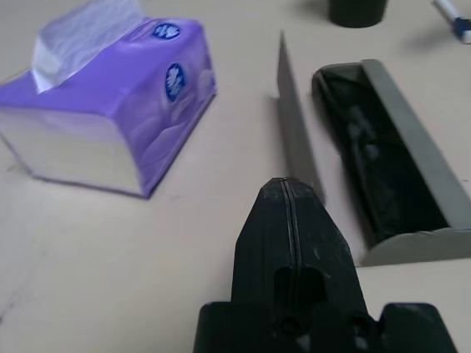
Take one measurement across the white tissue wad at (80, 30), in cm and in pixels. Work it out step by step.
Real size ≈ 3.0 cm
Endpoints: (68, 13), (97, 53)
Size in pixels = √((97 − 68)² + (53 − 13)²) = 49 px
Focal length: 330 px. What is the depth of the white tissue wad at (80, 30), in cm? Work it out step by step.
Depth = focal length × real size ÷ size in pixels = 330 × 3.0 ÷ 49 = 20.2 cm
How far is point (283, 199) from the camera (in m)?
0.103
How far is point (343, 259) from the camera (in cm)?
8.3
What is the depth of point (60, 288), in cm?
16.4
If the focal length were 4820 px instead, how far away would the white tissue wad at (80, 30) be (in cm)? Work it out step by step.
Depth = focal length × real size ÷ size in pixels = 4820 × 3.0 ÷ 49 = 295.1 cm
